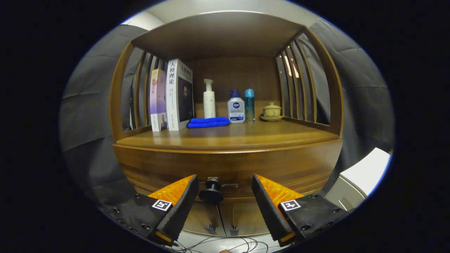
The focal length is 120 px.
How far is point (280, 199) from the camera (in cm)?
8.0
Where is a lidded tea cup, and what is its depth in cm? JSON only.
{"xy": [271, 111], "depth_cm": 40.0}
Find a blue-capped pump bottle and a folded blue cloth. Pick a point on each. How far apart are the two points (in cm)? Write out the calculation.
Blue-capped pump bottle: pixel (236, 107), depth ≈ 39.3 cm
Folded blue cloth: pixel (207, 122), depth ≈ 35.7 cm
Difference in the image plane ≈ 11.0 cm
Depth difference = 39.3 - 35.7 = 3.6 cm
Straight-line distance = √(difference in the image plane² + depth difference²) = √(11.0² + 3.6²) = 11.6 cm
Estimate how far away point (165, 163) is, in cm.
18.1
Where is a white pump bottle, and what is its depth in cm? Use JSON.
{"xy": [209, 98], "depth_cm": 40.2}
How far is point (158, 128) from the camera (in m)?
0.319
